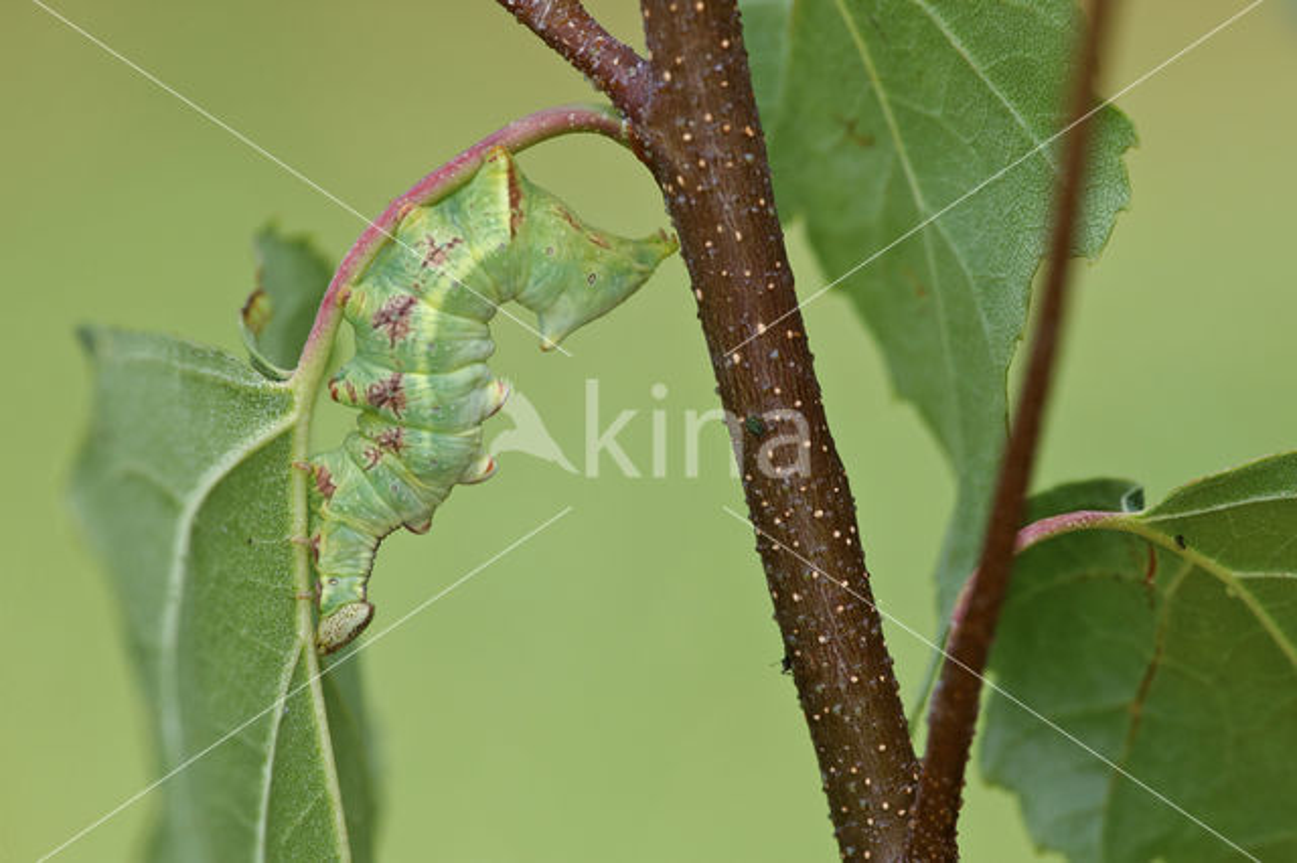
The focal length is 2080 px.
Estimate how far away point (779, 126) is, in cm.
11.4
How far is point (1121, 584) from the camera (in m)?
0.108
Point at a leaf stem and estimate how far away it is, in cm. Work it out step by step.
Pixel: (428, 195)
Edges: (290, 381), (606, 106)
Size in pixels = sqrt((606 - 290)**2 + (381 - 106)**2) = 419 px
Real size ~ 1.9 cm
Distance from the camera = focal length * real size / size in pixels = 2080 * 1.9 / 419 = 9.4 cm
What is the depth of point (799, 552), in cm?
9.2
